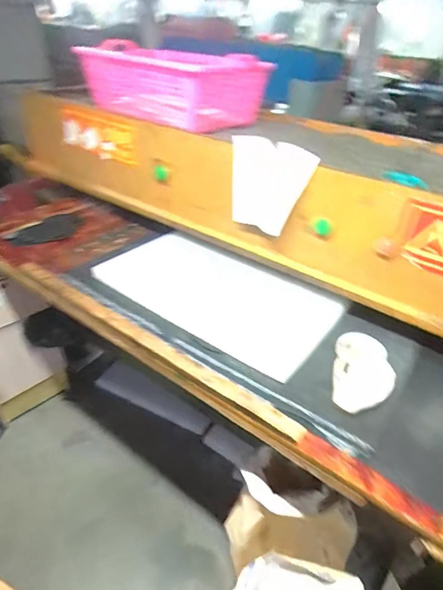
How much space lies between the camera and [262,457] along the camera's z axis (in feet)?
3.267

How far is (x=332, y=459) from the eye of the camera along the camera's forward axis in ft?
2.125

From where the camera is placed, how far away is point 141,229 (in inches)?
50.57

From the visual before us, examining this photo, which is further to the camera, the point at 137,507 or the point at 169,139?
the point at 137,507

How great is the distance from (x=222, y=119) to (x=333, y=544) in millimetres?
1267

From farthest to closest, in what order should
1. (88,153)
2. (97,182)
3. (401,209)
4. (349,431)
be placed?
(97,182) > (88,153) > (401,209) > (349,431)

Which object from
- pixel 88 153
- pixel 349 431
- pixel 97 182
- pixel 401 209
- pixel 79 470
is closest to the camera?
pixel 349 431

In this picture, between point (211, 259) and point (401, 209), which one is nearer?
point (401, 209)

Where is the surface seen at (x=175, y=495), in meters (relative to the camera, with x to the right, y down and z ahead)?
(-0.180, 0.778, 1.454)

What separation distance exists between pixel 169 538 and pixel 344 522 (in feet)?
2.087

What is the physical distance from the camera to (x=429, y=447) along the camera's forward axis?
0.677 meters

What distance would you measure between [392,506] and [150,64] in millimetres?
1114

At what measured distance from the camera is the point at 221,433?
1.624 meters

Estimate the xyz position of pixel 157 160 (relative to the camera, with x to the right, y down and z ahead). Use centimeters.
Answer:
(-18.5, -39.3, 112.0)

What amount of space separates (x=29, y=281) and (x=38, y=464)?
0.843 m

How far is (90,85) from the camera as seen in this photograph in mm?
1195

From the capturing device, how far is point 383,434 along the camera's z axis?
2.257ft

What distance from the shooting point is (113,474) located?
1491 mm

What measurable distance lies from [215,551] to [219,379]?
0.880 meters

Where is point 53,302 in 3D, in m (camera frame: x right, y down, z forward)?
(-0.454, 0.020, 1.035)

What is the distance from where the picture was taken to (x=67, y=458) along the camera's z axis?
1528mm

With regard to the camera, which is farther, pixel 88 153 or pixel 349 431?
pixel 88 153
